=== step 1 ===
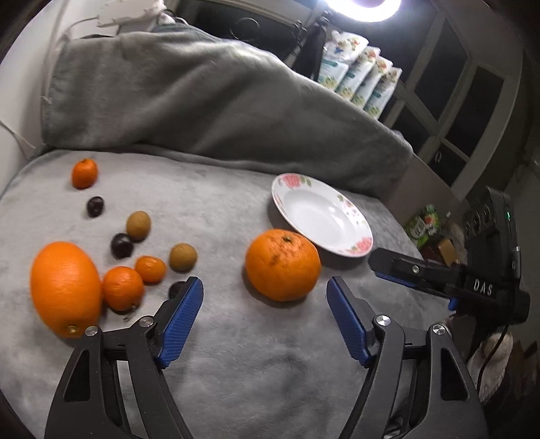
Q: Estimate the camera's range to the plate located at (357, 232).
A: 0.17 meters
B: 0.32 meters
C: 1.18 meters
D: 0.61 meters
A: B
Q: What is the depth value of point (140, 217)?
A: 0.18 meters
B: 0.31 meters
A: A
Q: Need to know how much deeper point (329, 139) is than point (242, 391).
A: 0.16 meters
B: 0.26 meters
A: B
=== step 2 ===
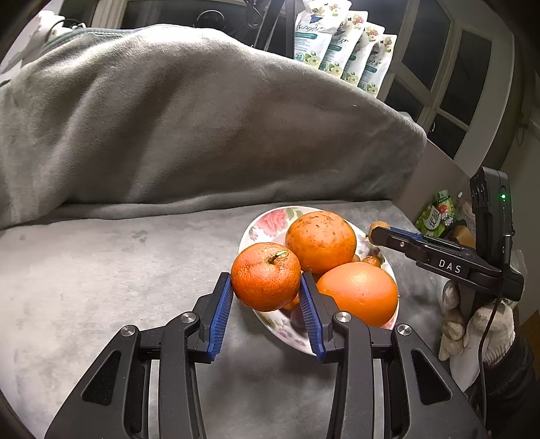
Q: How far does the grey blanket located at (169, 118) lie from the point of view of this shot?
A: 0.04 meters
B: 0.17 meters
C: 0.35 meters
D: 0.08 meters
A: B
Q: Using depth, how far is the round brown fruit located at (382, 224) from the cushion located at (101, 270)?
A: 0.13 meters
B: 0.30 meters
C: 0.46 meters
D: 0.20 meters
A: B
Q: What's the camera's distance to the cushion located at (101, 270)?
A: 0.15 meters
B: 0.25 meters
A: A
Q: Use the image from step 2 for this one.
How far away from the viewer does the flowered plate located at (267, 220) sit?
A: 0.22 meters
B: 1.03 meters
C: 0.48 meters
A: A
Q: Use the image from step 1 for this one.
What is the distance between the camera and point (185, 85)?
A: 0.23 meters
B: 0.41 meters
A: A
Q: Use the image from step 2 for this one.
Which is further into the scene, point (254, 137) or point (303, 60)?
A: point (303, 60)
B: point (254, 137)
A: A
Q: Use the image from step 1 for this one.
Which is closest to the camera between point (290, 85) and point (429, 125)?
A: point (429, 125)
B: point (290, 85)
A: B
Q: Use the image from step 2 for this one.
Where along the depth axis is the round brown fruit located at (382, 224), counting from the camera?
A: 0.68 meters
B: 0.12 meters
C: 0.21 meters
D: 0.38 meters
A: C
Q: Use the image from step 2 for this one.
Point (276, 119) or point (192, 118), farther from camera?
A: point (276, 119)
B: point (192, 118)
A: A
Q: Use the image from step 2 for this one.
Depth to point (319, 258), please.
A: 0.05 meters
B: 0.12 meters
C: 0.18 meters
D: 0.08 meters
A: C
